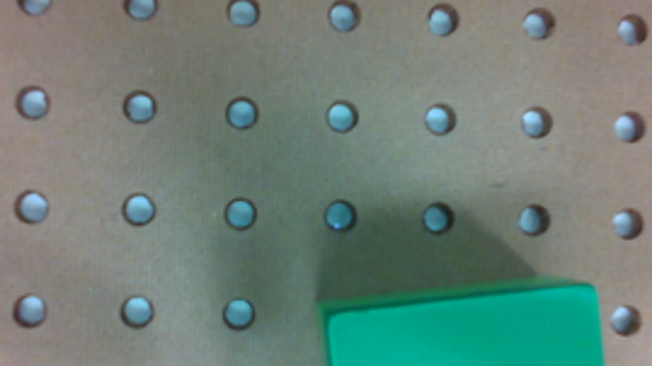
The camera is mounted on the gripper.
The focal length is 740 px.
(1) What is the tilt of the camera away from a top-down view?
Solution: 7 degrees
